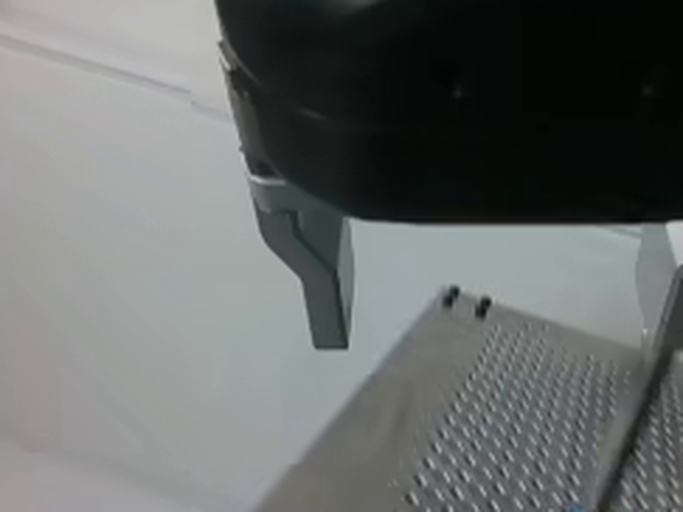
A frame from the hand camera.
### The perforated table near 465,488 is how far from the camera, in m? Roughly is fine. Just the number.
0.4

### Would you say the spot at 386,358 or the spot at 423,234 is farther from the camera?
spot at 423,234

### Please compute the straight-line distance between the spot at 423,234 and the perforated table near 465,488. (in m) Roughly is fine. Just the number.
0.8

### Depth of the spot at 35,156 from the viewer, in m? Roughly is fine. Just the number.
1.4

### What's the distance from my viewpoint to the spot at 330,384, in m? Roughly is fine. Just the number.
1.3

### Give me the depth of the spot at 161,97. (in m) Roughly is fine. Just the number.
1.3

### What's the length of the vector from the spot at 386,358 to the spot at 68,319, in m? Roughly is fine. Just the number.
1.0

